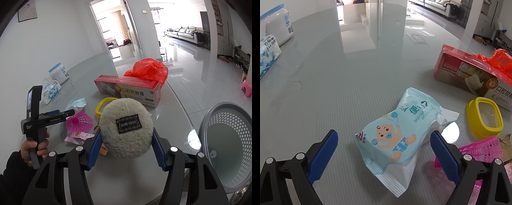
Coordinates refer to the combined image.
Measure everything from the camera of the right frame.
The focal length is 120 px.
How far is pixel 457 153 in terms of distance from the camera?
73mm

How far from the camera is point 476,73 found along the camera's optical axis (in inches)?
6.07

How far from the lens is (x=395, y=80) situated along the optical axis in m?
0.193

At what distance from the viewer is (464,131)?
0.143 metres

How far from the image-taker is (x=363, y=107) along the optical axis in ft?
0.529

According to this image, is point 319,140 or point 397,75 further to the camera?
point 397,75

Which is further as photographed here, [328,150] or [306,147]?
[306,147]

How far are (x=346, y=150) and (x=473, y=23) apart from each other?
3.820 metres

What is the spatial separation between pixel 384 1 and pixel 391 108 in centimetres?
215.8

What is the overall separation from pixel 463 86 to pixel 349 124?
192 mm

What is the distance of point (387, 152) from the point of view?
0.314 feet

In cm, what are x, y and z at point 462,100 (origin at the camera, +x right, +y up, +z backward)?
(12.5, 0.1, -17.4)

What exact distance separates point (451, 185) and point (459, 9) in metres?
4.812

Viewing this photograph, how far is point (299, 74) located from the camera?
19.8 centimetres

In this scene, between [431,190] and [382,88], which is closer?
[431,190]

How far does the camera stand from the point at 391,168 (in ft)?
0.298

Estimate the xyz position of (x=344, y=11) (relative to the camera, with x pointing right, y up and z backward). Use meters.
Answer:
(-0.231, 0.493, -0.510)
